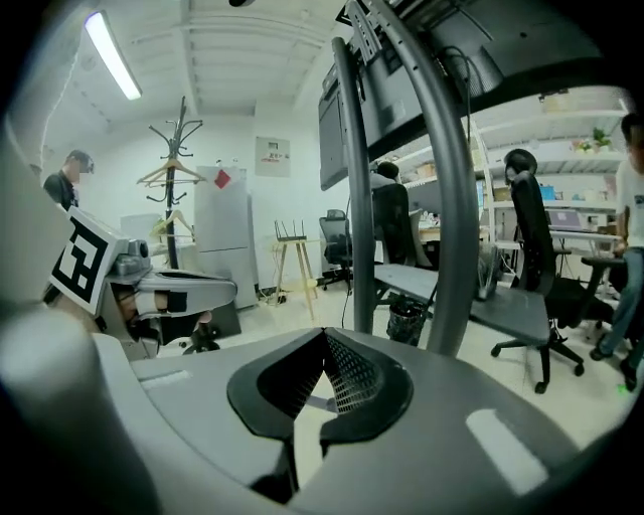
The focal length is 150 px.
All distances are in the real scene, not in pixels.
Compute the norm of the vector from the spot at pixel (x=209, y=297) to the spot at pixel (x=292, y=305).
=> 1593mm
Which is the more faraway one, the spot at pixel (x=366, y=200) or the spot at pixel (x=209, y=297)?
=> the spot at pixel (x=366, y=200)
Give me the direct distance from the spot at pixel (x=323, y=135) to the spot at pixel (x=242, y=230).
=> 1156mm
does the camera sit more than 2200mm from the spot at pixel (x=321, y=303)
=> no
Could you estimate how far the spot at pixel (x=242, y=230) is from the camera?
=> 1407mm
